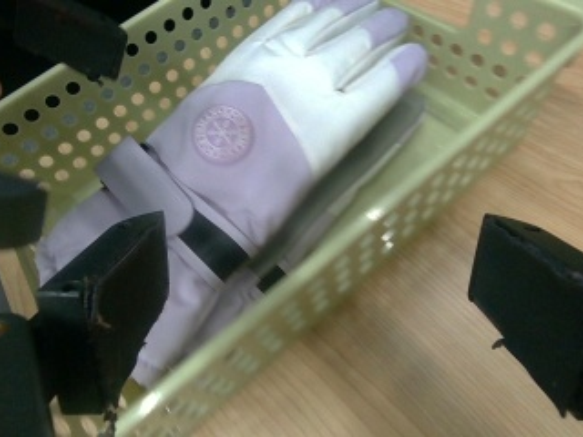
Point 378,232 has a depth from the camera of 0.172 meters.
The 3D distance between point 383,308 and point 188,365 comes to 0.115 meters.
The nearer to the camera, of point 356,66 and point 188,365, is point 188,365.
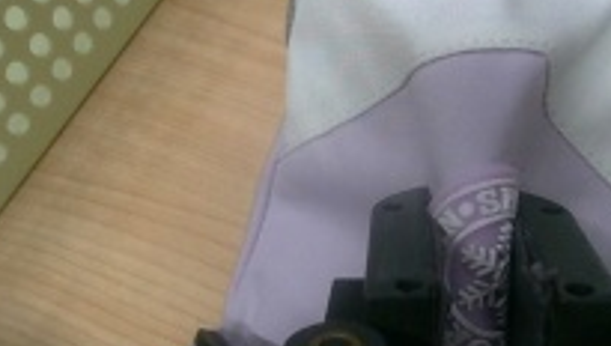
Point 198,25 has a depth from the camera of 0.323 meters.
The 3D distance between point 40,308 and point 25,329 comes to 0.009 meters.
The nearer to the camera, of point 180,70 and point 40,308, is point 40,308.
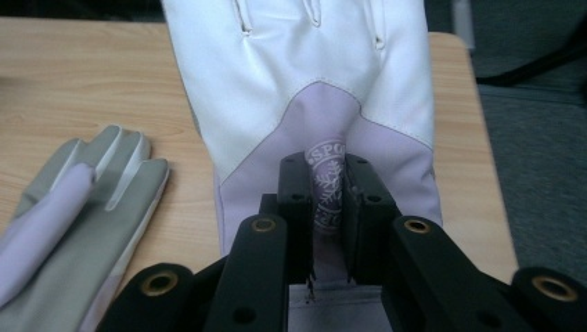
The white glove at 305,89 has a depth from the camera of 0.103 meters.
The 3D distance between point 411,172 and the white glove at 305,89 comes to 0.055 meters.
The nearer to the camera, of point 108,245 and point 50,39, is point 108,245.
